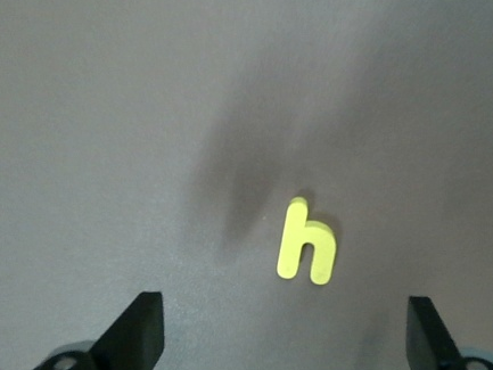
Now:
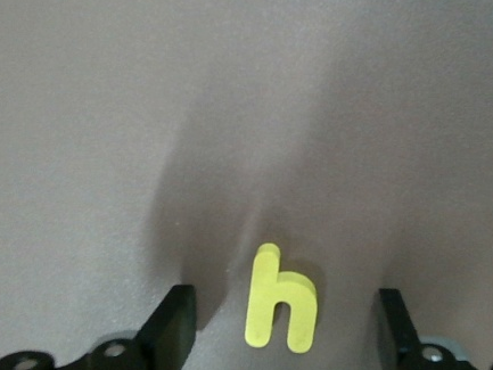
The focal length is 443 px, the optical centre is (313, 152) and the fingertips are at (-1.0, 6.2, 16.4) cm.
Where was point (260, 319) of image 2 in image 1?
[289, 255]
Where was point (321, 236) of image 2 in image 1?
[342, 193]
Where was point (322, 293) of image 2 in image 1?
[340, 238]
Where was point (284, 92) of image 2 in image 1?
[317, 77]
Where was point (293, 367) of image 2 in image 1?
[314, 296]
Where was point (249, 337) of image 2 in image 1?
[280, 270]
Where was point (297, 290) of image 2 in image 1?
[320, 235]
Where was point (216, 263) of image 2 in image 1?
[256, 210]
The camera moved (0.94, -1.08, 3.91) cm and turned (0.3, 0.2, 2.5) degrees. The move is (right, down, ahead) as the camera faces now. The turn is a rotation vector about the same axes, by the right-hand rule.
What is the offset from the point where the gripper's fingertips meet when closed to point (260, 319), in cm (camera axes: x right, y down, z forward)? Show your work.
Same point in image 1: (289, 255)
Lens distortion: small
Corrected for the turn = (289, 255) rotated by (-0.3, -0.2, -2.5) degrees = (292, 258)
Shift in y = 258 − 319 = -61 px
Pixels from centre = 258 − 152 = 106 px
Depth = (focal length × move down − pixels from centre × move ahead) ÷ shift = (443 × (-1.08) − 106 × 3.91) ÷ (-61) = (-478.44 − 414.46) ÷ (-61) = -892.9 ÷ (-61) = 14.6 cm
Right of the camera = (x − centre x) × depth ÷ focal length = (260 − 313) × 14.6 ÷ 443 = -1.7 cm
Down from the camera = (y − centre y) × depth ÷ focal length = (319 − 152) × 14.6 ÷ 443 = 5.5 cm
Offset = (right, down, depth) − fingertips = (-1.7, 5.5, 14.6) − (-1.0, 6.2, 16.4) = (-0.7, -0.7, -1.8) cm
Between the fingers? yes
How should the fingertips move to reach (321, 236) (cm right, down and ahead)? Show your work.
Same point in image 1: (342, 193)
Lens distortion: small
Corrected for the turn = (342, 193) rotated by (-0.3, -0.2, -2.5) degrees = (342, 194)
Shift in y = 194 − 236 = -42 px
Pixels from centre = 194 − 152 = 42 px
Depth = (focal length × move down − pixels from centre × move ahead) ÷ shift = (443 × (-1.08) − 42 × 3.91) ÷ (-42) = (-478.44 − 164.22) ÷ (-42) = -642.66 ÷ (-42) = 15.3 cm
Right of the camera = (x − centre x) × depth ÷ focal length = (321 − 313) × 15.3 ÷ 443 = 0.3 cm
Down from the camera = (y − centre y) × depth ÷ focal length = (236 − 152) × 15.3 ÷ 443 = 2.9 cm
Offset = (right, down, depth) − fingertips = (0.3, 2.9, 15.3) − (-1.0, 6.2, 16.4) = (1.3, -3.3, -1.1) cm
Between the fingers? no
